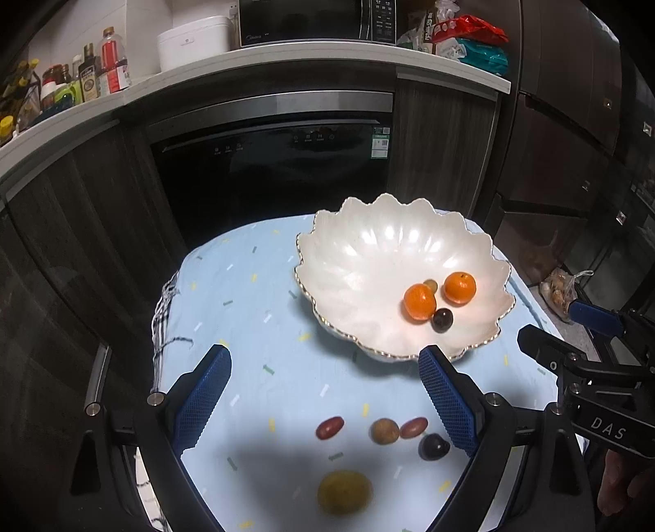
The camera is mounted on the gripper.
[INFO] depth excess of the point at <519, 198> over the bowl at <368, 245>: 18 centimeters.
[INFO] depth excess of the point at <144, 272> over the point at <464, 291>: 21 centimeters.
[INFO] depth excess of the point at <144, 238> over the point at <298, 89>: 8 centimeters.
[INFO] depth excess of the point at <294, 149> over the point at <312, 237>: 20 centimeters.
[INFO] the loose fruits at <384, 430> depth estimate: 20 centimeters.
